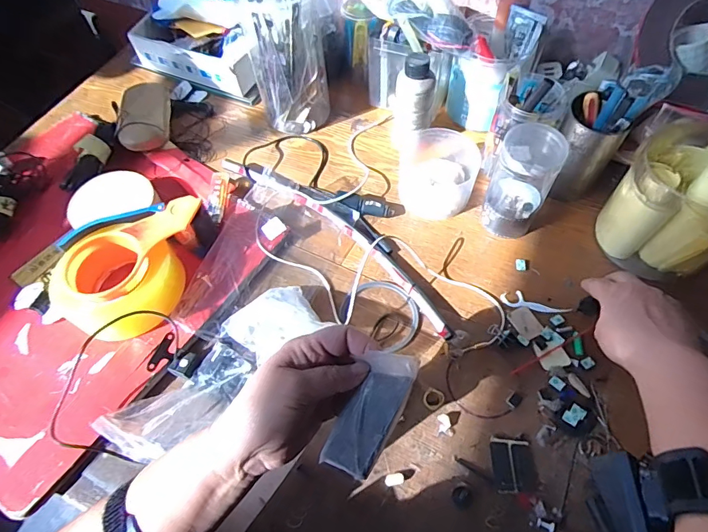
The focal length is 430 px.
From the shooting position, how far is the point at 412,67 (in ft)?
1.673

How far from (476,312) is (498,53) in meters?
0.351

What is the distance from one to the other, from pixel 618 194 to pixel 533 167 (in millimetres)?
121

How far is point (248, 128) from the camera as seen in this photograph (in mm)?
672

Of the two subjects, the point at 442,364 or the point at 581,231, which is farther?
the point at 581,231

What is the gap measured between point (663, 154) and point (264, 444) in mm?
488

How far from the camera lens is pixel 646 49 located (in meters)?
0.468

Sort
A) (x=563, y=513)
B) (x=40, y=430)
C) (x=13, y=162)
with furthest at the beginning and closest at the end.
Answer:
(x=13, y=162), (x=40, y=430), (x=563, y=513)

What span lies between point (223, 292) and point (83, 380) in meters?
0.160

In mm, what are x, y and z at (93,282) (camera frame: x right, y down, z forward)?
(-293, 18, 484)

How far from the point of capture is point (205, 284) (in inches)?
18.59

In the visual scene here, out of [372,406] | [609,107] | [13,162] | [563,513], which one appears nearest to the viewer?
[372,406]

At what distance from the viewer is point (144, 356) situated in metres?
0.445

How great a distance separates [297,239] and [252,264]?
2.55 inches

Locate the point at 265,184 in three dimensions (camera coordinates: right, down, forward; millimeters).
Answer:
(-107, -98, 518)

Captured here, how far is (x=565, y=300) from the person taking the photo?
0.479m

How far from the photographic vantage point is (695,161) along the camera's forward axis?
44.2 cm

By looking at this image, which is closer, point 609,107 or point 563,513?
point 563,513

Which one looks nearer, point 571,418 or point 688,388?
point 688,388

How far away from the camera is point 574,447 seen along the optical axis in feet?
1.303

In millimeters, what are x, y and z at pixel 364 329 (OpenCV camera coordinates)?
(12, 69, 466)

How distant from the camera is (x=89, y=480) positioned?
0.390m

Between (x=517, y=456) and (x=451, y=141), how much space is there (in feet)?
1.212
